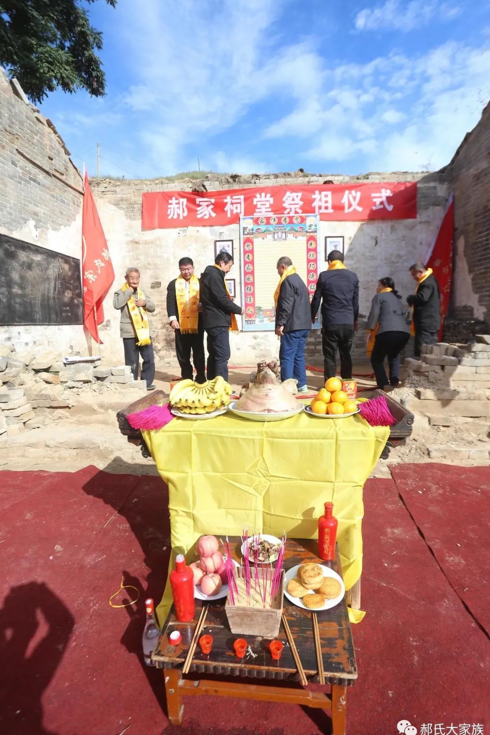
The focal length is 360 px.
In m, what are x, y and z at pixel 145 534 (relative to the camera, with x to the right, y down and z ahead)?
(-0.74, 1.24, 2.66)

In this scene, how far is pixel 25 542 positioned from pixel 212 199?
7.68 m

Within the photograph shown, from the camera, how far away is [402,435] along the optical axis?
6.38ft

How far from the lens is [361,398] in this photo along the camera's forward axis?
2.53m

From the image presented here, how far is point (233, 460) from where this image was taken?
2.01 metres

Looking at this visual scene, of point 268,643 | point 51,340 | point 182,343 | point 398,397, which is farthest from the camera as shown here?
point 51,340

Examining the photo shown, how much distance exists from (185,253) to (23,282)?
11.6 feet

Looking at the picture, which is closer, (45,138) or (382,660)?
(382,660)

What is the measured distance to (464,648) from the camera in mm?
1734

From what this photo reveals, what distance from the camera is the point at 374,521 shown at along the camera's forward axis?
8.95ft

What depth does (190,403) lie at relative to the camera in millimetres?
2154

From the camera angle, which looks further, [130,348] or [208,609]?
[130,348]

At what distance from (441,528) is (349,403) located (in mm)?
1347

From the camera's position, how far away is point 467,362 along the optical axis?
4301 mm

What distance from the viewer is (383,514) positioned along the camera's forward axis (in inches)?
110

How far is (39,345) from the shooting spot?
642 centimetres

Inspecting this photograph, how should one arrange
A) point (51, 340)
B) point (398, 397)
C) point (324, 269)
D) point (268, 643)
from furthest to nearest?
point (324, 269) > point (51, 340) > point (398, 397) > point (268, 643)

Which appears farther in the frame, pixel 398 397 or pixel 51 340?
pixel 51 340

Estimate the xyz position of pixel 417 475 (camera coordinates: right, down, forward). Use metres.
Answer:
(1.62, 1.01, 3.36)

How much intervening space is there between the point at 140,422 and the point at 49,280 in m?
5.95

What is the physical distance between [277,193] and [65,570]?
8088 millimetres

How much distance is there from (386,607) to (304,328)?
350 centimetres

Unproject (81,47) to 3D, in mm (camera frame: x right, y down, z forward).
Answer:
(-5445, -10646, 11920)
